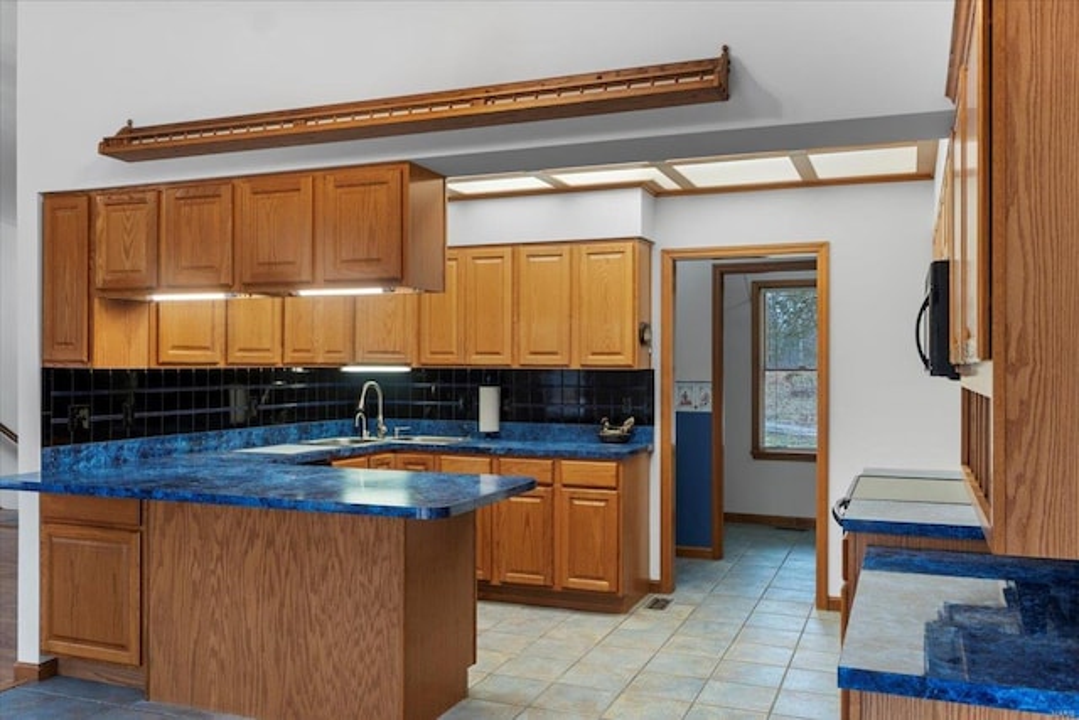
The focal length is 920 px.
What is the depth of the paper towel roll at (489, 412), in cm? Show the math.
Edges: (489, 385), (489, 434)
Physical size ~ 30.8 cm
Apparent size = 434 - 385 = 49 px
Distance from the camera = focal length * physical size / apparent size = 920 * 30.8 / 49 = 578.3 cm
